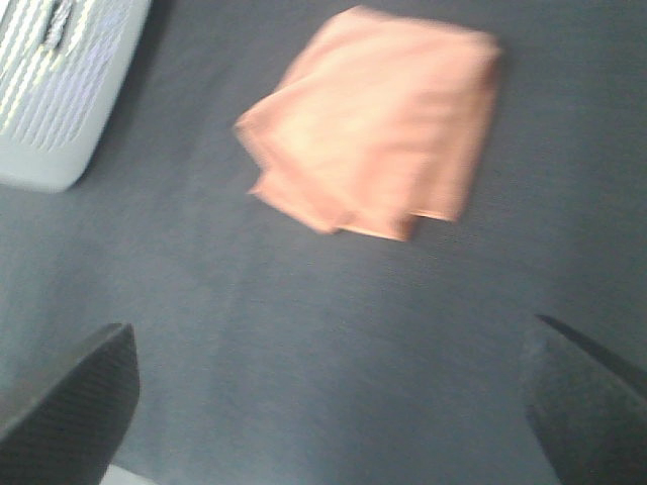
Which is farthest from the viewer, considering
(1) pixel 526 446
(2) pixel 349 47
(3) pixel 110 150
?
(3) pixel 110 150

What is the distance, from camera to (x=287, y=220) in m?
0.419

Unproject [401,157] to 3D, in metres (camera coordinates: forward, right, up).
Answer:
(0.362, 0.056, 0.049)

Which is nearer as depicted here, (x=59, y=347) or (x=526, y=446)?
(x=526, y=446)

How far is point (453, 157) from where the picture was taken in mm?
364

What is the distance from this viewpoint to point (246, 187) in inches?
17.31

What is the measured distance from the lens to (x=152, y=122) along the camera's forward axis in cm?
49.3

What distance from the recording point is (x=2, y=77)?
0.550 m

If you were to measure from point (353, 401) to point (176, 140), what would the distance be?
0.284m

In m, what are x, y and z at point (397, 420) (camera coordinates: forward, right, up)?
(0.358, 0.052, -0.138)

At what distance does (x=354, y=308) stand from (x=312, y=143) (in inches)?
5.21

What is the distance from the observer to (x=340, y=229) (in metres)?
0.399

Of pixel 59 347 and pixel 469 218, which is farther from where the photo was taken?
pixel 59 347

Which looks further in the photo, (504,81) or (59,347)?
(59,347)

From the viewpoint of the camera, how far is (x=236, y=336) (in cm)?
41.6

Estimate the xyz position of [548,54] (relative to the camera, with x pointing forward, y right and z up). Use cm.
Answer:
(36.5, 16.1, 12.3)

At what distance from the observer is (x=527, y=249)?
0.347 m

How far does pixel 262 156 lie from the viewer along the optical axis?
1.419 ft

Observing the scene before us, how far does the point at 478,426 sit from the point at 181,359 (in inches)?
9.57

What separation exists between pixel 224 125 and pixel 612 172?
0.312 metres

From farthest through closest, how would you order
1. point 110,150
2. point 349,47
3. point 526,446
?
point 110,150 → point 349,47 → point 526,446

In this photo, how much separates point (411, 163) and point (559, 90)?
114 millimetres

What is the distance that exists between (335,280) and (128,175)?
0.781 feet
